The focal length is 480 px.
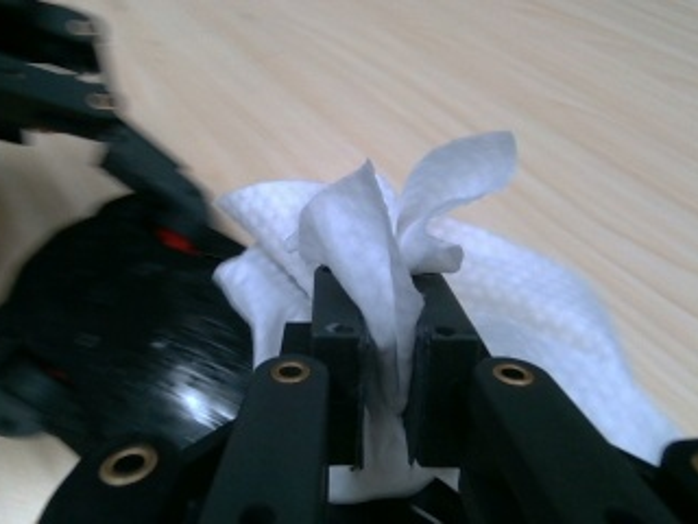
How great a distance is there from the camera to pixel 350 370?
74 millimetres

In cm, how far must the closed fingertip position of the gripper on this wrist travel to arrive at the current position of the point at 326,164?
11.1

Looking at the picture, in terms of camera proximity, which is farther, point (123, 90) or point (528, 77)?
point (528, 77)

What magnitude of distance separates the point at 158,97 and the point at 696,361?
0.831ft

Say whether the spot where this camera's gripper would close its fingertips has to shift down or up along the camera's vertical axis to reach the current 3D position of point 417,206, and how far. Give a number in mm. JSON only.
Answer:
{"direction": "up", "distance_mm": 18}

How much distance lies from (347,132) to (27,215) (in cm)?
14.2

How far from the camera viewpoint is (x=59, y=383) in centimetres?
11.8

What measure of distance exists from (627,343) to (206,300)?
14.0cm

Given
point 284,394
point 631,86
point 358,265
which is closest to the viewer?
point 284,394

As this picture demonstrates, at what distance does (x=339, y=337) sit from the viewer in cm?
7.2

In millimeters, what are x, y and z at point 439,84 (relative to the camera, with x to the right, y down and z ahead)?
(48, -94, 253)

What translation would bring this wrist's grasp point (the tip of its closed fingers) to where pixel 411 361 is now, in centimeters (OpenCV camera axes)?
(0.7, 1.0, -3.1)

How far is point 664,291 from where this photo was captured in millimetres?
179

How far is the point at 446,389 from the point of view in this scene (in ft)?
0.240

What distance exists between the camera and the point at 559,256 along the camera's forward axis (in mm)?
187

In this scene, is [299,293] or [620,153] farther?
[620,153]

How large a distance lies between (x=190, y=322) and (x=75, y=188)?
4.70 inches

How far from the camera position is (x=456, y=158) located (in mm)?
100

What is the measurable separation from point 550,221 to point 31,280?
18.8 centimetres

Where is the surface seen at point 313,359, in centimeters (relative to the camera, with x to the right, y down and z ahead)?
(-0.5, 1.4, 7.0)

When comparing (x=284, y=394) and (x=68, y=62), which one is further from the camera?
(x=68, y=62)

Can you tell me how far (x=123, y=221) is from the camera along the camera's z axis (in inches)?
5.76

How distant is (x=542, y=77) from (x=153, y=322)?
23.8 cm

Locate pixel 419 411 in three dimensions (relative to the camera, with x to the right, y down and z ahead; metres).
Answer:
(0.011, 0.023, 0.075)

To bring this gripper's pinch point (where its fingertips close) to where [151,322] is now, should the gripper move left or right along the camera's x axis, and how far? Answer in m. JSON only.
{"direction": "left", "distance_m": 0.058}

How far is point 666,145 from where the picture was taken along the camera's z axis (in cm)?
23.1

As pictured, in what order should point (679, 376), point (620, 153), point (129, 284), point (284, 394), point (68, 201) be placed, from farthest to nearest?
point (620, 153)
point (68, 201)
point (679, 376)
point (129, 284)
point (284, 394)
